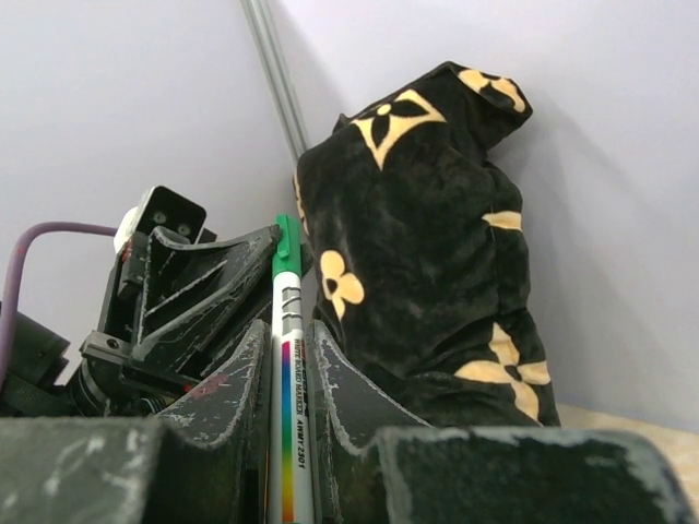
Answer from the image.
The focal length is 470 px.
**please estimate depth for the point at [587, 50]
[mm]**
589 millimeters

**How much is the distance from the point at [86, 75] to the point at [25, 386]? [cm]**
54.9 centimeters

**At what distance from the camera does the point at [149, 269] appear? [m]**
0.239 meters

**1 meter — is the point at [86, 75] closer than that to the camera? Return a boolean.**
true

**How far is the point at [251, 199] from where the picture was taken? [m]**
0.833 meters

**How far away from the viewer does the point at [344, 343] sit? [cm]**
61.6 centimeters

